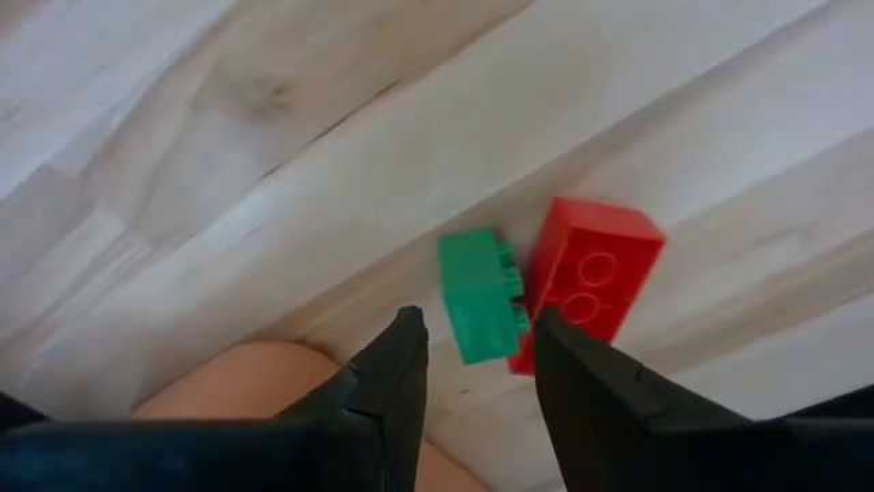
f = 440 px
required lateral move for the red block seen at 602,239	right
approach-axis distance from fingertips to the green block seen at 481,279	1.0 inches
Gripper-view vertical move to the red block seen at 602,239	up
